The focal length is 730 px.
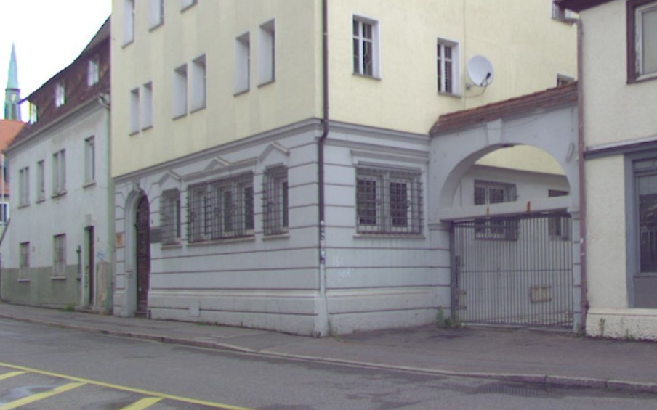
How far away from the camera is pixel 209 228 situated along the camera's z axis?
20.4m

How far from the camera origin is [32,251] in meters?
34.6

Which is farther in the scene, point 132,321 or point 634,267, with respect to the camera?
point 132,321

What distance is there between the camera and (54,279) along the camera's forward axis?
31236 mm

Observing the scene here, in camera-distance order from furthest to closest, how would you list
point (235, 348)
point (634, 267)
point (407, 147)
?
point (407, 147) → point (235, 348) → point (634, 267)

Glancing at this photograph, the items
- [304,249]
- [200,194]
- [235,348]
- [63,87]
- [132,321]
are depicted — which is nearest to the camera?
[235,348]

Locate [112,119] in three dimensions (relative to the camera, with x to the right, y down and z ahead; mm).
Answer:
(-7116, -2767, 26202)

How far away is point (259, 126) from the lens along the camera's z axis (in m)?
17.7

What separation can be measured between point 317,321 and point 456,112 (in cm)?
629

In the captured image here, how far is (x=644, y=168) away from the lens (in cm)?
1282

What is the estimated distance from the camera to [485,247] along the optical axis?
1850cm

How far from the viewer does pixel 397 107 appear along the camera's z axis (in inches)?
667

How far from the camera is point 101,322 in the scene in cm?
2394

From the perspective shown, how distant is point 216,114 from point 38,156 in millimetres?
17033

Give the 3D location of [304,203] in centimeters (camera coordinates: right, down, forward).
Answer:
(-48, -2, 1616)

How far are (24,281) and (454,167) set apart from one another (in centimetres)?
2527

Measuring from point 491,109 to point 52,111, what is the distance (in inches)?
988

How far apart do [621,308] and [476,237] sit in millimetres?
5735

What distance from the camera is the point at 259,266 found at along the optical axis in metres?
17.6

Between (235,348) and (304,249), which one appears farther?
(304,249)

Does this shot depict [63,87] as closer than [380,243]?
No

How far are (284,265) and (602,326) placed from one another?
7207 millimetres

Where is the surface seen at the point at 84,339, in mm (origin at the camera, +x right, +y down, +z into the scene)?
(-5868, 3239, 18873)
